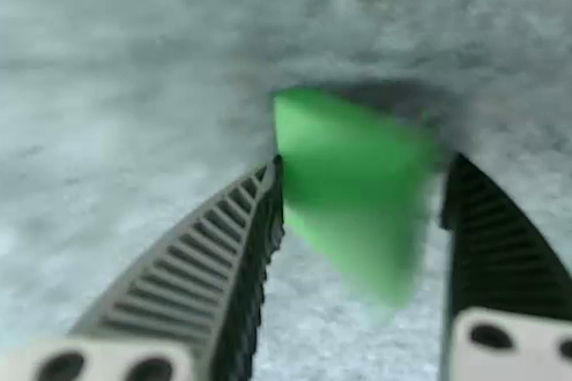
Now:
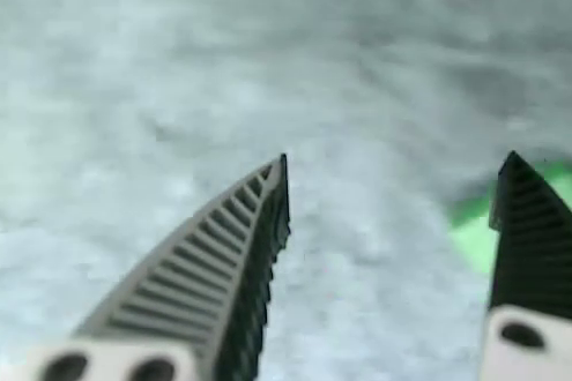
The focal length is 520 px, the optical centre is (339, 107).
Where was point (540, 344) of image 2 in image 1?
on the gripper
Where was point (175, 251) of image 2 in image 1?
on the gripper
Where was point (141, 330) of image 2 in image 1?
on the gripper
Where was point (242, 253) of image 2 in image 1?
on the gripper
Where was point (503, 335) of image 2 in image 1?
on the gripper
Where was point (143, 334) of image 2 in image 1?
on the gripper
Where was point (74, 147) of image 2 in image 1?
out of view
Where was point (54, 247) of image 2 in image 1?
out of view
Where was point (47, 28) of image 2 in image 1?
out of view
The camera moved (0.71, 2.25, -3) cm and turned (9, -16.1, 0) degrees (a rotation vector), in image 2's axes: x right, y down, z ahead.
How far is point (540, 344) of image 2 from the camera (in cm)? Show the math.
Same point in image 1: it moves with the camera, so can't triangulate
Depth ≈ 7.4 cm
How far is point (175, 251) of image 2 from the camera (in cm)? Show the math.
Same point in image 1: it moves with the camera, so can't triangulate
Depth ≈ 9.4 cm
